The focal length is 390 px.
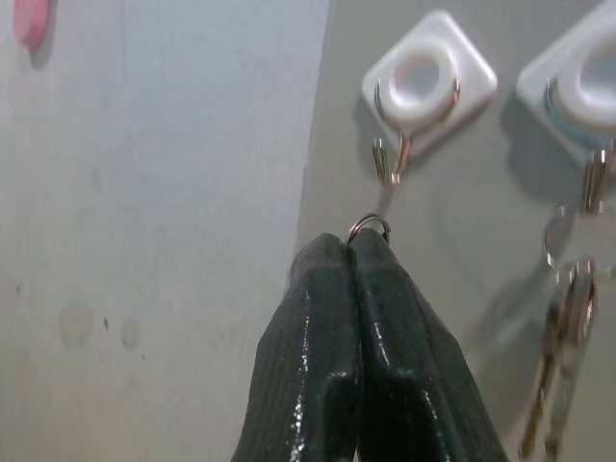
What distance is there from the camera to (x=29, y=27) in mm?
419

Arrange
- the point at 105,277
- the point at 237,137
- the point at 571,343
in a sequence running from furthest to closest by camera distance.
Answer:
the point at 105,277 > the point at 237,137 > the point at 571,343

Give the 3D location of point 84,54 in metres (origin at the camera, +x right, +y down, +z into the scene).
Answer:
(-0.194, -0.150, 0.333)

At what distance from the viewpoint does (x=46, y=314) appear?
39.0 cm

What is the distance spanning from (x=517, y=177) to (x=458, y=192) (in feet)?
0.06

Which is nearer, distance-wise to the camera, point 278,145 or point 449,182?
point 449,182

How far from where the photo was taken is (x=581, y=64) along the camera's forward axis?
107mm

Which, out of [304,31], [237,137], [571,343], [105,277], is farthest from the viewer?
[105,277]

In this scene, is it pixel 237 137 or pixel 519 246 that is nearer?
pixel 519 246

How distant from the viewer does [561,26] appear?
11.1 cm

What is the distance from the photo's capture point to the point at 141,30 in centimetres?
27.1

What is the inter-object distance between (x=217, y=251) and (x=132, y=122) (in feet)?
0.43

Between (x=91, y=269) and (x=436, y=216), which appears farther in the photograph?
(x=91, y=269)

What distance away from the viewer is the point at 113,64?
29.9 centimetres

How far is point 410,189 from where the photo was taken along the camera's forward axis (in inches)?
5.63

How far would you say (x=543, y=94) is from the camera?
0.378ft

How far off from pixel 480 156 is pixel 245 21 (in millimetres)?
146

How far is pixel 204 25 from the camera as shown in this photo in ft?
0.74

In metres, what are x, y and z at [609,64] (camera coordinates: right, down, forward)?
(0.081, -0.044, 0.104)

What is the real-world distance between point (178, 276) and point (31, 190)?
288 millimetres

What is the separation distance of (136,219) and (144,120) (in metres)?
0.07

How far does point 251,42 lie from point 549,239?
0.17 m

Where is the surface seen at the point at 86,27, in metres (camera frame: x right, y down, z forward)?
(-0.192, -0.173, 0.332)
